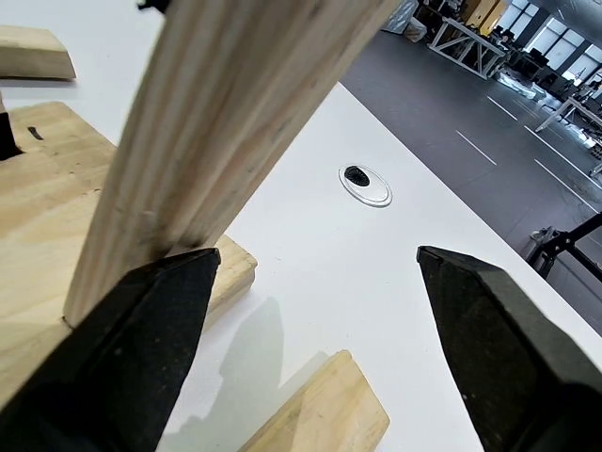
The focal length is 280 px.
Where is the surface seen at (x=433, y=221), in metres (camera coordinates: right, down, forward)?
(0.121, -0.018, 0.288)

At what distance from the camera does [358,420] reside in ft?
0.41

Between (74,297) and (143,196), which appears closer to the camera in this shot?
(143,196)

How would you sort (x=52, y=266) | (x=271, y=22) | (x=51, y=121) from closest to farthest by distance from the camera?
(x=271, y=22) → (x=52, y=266) → (x=51, y=121)

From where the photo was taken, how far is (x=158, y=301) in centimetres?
6.4

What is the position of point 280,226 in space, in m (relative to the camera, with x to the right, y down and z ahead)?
(-0.023, -0.009, 0.202)

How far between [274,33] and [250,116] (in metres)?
0.02

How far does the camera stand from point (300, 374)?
0.478ft

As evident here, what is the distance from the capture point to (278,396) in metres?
0.14

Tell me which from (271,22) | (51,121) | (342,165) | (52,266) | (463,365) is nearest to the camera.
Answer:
(271,22)

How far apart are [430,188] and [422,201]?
0.04 m

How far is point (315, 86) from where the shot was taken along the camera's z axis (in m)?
0.07

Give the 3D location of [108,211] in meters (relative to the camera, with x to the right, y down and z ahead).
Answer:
(-0.050, -0.007, 0.070)

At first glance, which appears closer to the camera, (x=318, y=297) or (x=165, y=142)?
(x=165, y=142)

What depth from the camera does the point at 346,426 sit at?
12.0cm

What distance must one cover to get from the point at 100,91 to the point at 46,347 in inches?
7.95

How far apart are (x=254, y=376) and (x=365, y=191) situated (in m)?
0.19

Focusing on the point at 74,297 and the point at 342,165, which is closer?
the point at 74,297

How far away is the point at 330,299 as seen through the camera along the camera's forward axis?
18.1 centimetres

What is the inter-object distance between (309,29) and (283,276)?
0.14 meters

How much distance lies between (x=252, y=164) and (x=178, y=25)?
3.2 cm

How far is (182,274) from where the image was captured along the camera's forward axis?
7.5 centimetres

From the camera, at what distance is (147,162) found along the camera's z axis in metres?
0.06
